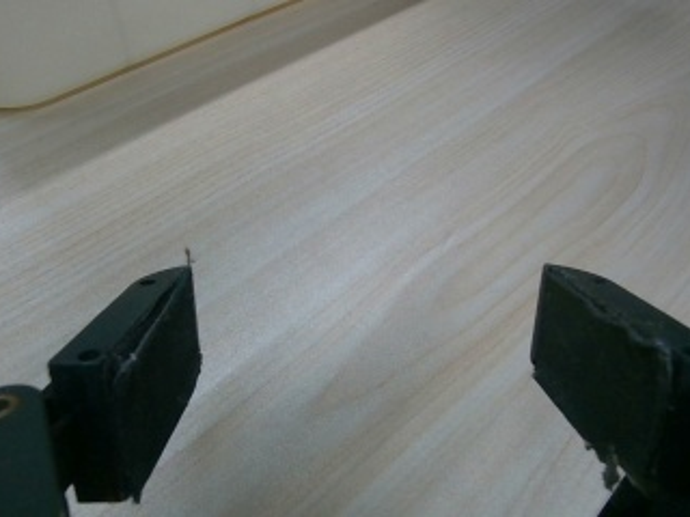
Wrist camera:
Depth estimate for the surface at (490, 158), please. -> 17.9 cm
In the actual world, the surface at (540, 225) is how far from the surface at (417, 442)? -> 8.9 cm
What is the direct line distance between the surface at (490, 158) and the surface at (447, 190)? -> 2.6 cm
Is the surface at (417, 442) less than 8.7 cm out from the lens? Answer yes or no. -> no
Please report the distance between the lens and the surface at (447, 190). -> 16.7 cm
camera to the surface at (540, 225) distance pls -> 16.6 cm
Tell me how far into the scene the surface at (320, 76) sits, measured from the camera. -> 18.8 cm
